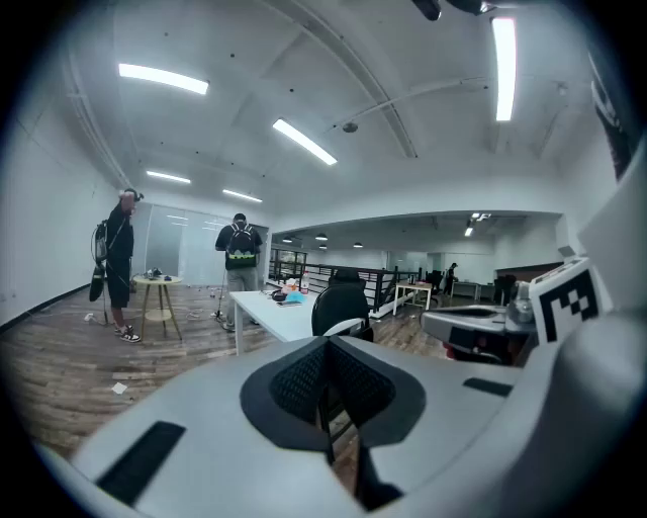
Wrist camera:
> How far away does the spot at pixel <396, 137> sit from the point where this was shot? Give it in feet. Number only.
7.4
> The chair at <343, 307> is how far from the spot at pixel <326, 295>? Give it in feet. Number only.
0.5
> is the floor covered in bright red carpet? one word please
no
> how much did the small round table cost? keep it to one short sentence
i can't tell its price from the photo.
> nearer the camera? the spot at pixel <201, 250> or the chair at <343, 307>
chair at <343, 307>
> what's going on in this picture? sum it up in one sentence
a fisheye view of a big white room with a wood-look floor, where people stand near a small round table and a white desk, with pale robot or gripper parts in the foreground.
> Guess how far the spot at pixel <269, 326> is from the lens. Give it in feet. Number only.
2.1
